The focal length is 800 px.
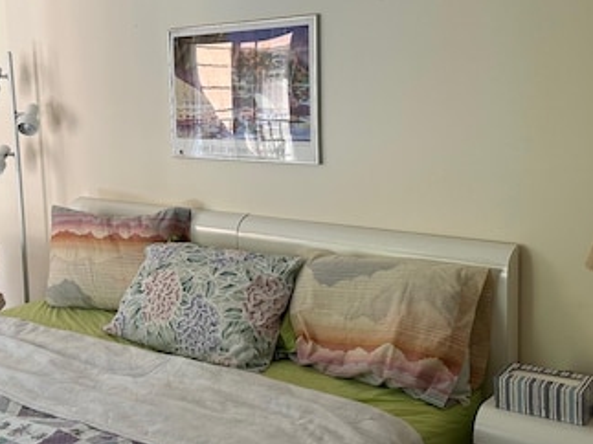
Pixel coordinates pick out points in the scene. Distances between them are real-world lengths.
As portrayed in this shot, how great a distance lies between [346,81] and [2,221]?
2035mm

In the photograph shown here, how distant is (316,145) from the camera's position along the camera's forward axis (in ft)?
8.99

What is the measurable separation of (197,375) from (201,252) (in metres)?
0.53

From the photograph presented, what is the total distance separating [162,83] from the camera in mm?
3117

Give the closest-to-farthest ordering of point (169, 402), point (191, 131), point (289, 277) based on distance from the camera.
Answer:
point (169, 402) → point (289, 277) → point (191, 131)

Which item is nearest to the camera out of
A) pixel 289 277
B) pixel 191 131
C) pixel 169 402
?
pixel 169 402

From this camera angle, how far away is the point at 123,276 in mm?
2894

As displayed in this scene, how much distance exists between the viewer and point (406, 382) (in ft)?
7.44

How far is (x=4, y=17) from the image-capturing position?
3596 mm

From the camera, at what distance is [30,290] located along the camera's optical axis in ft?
12.2

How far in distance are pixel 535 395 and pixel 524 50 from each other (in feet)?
3.08

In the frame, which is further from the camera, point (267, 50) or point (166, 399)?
point (267, 50)

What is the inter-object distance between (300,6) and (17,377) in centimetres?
150

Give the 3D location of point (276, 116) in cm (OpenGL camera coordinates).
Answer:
(-7, 37, -282)

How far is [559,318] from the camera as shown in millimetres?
2398

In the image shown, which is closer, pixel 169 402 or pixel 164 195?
pixel 169 402

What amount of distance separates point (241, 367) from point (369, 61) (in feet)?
3.43

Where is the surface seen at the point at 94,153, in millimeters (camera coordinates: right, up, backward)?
(-875, 298, -3391)

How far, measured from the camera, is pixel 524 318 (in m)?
2.46

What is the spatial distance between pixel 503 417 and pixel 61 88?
90.5 inches

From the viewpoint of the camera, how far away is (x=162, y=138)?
3.17 meters

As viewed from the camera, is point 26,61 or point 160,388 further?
point 26,61

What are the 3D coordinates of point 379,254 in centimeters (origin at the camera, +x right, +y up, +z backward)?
(25, -10, -258)
